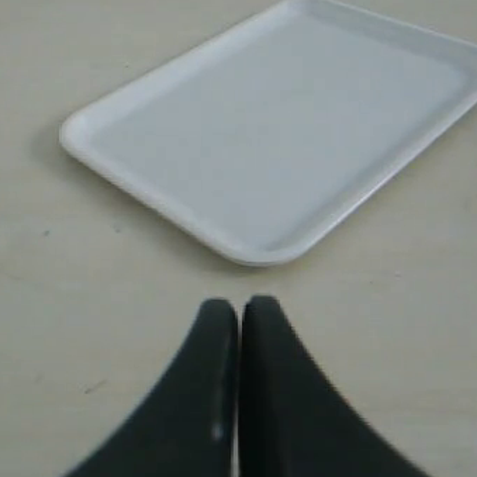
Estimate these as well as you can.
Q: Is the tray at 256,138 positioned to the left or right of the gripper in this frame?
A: right
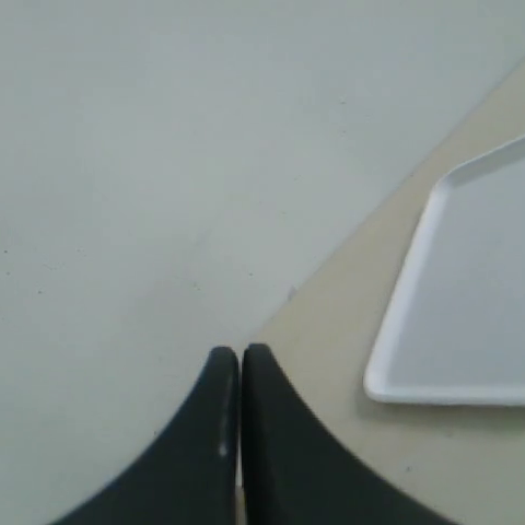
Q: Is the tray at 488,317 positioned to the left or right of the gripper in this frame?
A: right
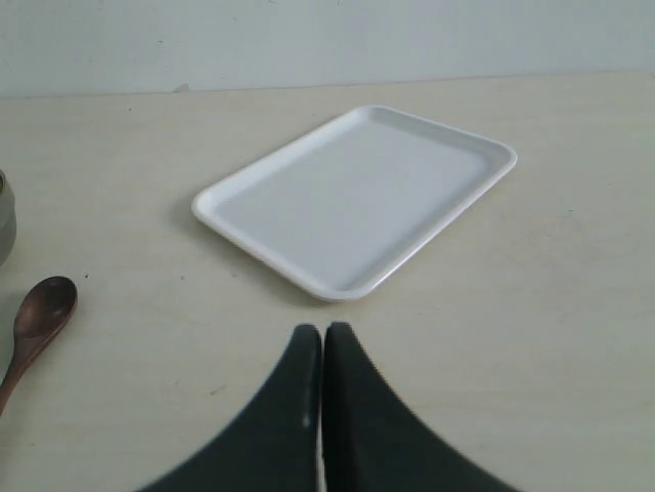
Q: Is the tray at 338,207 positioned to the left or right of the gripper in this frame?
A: right
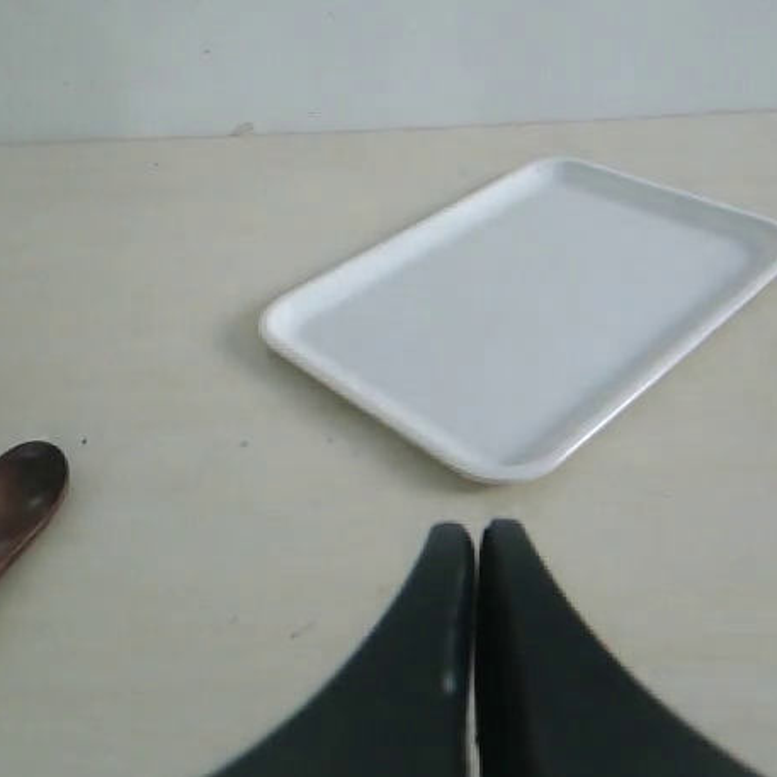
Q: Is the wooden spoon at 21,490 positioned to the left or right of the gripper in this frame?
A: left
